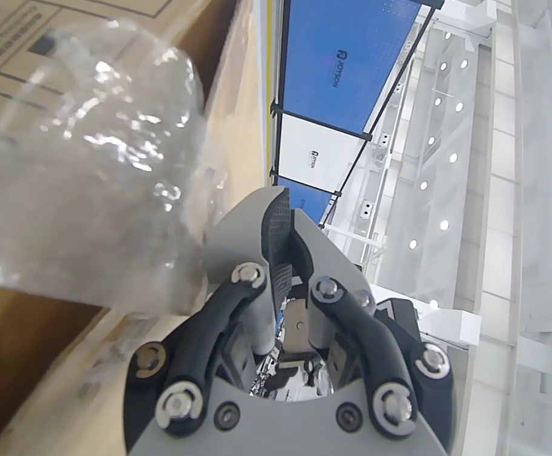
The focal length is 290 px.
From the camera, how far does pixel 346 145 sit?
3172 mm

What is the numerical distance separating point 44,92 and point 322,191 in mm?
4283

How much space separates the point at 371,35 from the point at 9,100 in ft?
8.16

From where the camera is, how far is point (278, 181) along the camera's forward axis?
14.653 ft

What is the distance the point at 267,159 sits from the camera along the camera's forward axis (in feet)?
12.07

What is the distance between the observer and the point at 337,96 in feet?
8.62

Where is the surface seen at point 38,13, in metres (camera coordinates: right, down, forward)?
(-0.078, -0.069, 0.087)

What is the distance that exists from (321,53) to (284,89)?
1.943 ft

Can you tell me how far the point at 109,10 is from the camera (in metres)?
0.09

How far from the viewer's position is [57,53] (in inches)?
3.20

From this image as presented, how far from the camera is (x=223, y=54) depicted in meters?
0.11

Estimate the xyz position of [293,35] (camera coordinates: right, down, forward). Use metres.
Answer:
(0.140, -1.572, 2.256)

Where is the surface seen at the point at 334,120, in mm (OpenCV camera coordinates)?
(606, -1112, 2928)

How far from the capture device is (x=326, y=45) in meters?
2.22

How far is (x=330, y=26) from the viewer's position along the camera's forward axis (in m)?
2.07

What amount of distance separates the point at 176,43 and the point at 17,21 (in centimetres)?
5.2

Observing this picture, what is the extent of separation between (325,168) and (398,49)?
1814mm

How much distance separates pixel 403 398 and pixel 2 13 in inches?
6.50
